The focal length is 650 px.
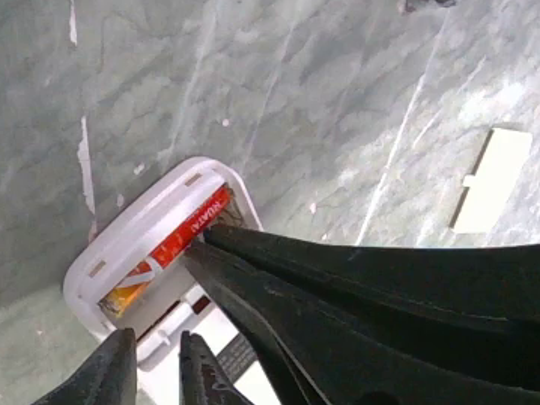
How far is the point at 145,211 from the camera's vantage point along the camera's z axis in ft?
0.528

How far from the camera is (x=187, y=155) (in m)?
0.171

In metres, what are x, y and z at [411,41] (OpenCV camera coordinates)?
(0.045, -0.052, 0.226)

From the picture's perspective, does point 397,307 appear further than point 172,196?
No

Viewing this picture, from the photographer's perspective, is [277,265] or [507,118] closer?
[277,265]

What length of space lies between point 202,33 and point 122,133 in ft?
0.101

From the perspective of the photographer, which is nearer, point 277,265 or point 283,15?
point 277,265

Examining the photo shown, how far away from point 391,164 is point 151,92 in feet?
0.395

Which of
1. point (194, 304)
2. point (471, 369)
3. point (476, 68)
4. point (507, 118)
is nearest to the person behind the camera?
point (471, 369)

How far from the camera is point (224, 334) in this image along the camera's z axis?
18.5 centimetres

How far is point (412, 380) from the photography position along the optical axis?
10.5 cm

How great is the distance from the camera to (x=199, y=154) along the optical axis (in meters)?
0.174

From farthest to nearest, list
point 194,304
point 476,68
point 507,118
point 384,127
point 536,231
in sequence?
point 536,231
point 507,118
point 476,68
point 384,127
point 194,304

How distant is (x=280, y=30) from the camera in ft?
0.585

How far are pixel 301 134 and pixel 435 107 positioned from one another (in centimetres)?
7.5

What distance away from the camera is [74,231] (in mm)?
153

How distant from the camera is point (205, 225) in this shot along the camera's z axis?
16.8 centimetres

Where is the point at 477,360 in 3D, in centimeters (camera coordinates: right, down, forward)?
(3.4, 2.7, 11.2)

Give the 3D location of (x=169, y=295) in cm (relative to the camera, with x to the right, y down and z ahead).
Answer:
(-2.7, 2.4, 16.7)

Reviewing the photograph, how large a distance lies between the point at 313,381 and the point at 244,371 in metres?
0.091

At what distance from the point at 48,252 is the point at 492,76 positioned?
19.9 cm

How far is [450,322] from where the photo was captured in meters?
0.113

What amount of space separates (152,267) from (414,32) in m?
0.121
